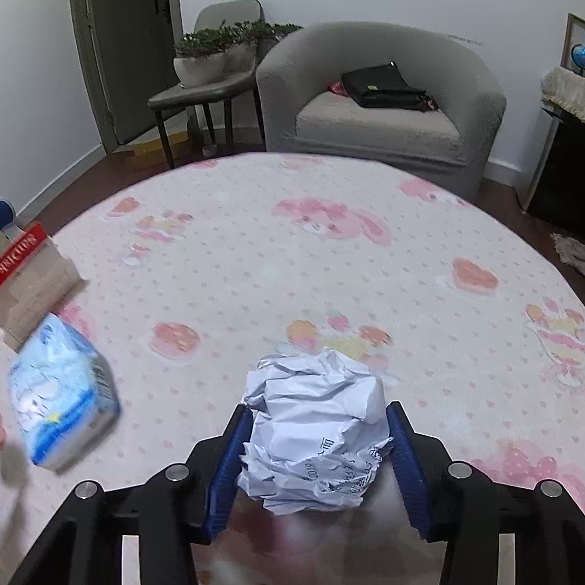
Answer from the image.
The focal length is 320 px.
closer to camera: the grey armchair at pixel column 371, row 127 or the round table at pixel column 318, row 266? Return JSON. -> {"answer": "round table"}
Tell me the width of the crumpled white paper ball at pixel column 315, row 438 in the real world. Give it in millimeters. Return JSON. -> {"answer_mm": 46}
Compute the depth of the crumpled white paper ball at pixel column 315, row 438 in camera coordinates. Give it in millimeters. Return JSON. -> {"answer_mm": 90}
